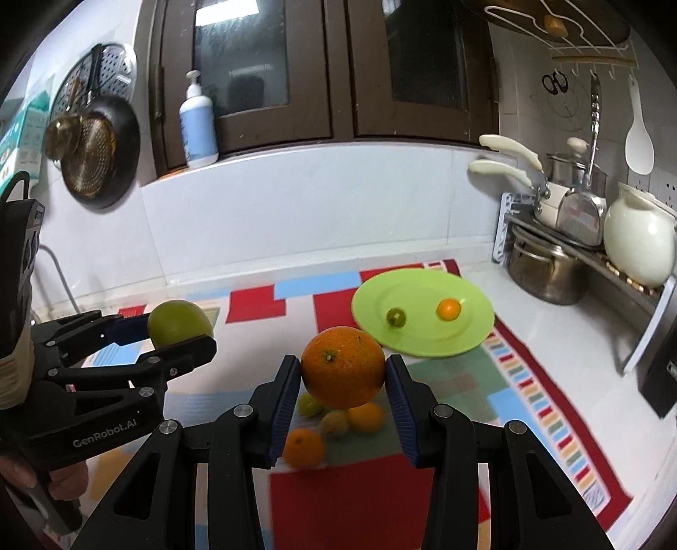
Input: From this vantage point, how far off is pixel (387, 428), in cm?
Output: roughly 23.5 cm
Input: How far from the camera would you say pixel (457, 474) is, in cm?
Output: roughly 4.7 cm
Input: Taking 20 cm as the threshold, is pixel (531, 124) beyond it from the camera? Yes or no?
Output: yes
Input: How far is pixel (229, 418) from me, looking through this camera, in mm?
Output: roughly 68 mm
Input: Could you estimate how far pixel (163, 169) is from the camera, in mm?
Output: roughly 390 mm
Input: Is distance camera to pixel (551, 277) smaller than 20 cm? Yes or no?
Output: no
